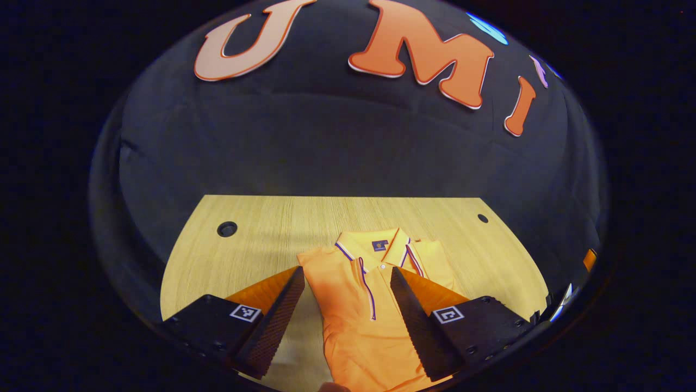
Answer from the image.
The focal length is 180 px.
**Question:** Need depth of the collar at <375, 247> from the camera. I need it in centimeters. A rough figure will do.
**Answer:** 37 cm

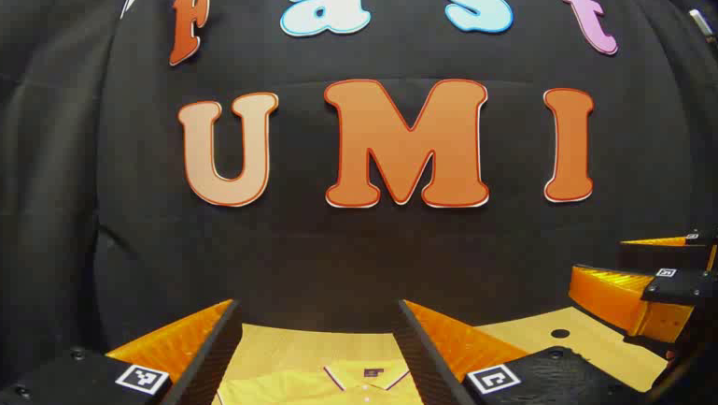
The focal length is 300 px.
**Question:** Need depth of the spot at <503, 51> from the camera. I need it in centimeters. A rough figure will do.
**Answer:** 61 cm

